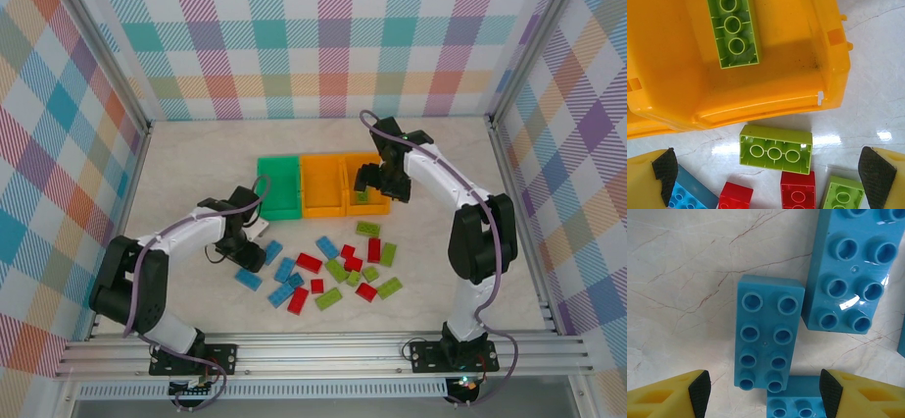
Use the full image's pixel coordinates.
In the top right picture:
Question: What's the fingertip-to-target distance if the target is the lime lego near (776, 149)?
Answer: My estimate: 10.9 centimeters.

